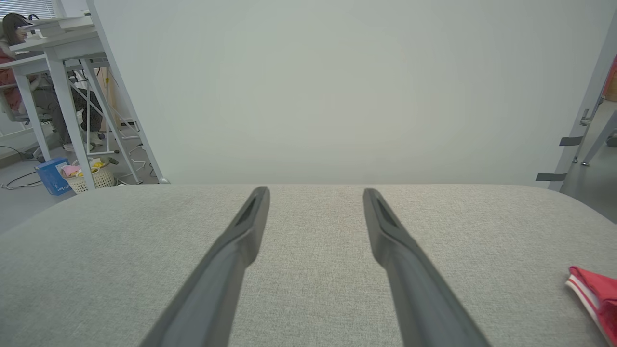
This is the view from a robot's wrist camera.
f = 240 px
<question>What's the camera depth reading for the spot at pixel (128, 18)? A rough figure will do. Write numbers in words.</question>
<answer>Twenty-three inches.</answer>
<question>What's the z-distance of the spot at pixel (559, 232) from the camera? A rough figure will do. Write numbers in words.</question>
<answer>Eleven inches.</answer>
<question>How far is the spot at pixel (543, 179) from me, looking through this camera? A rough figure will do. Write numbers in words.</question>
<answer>Twenty inches.</answer>
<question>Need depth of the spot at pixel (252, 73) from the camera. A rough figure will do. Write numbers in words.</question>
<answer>Twenty-two inches.</answer>
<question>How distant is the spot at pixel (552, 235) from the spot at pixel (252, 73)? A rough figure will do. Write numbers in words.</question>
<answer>Twenty-four inches.</answer>
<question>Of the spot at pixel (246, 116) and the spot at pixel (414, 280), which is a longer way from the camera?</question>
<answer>The spot at pixel (246, 116).</answer>
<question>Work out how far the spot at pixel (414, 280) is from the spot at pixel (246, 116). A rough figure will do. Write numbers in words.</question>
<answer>Twenty-four inches.</answer>
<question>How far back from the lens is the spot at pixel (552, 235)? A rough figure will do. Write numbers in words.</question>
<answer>Eleven inches.</answer>
